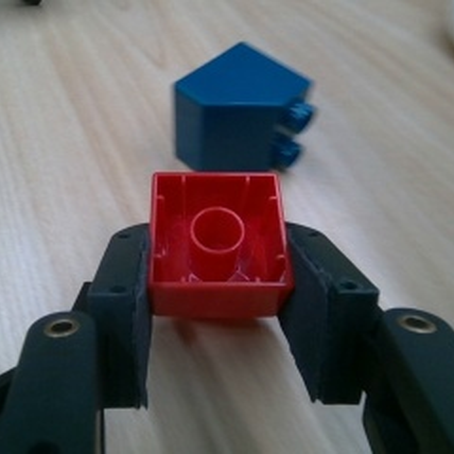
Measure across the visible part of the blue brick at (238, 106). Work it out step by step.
Real size ≈ 4.1 cm
Opposite edges: (174, 106), (311, 106)
Apparent size = 311 − 174 = 137 px
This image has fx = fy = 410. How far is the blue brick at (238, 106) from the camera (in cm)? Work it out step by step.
Depth = focal length × real size / apparent size = 410 × 4.1 / 137 = 12.3 cm
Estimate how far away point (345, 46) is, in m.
0.181
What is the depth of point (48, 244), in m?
0.127
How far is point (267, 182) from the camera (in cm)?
9.5
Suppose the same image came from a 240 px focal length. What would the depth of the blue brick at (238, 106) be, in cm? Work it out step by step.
Depth = focal length × real size / apparent size = 240 × 4.1 / 137 = 7.2 cm
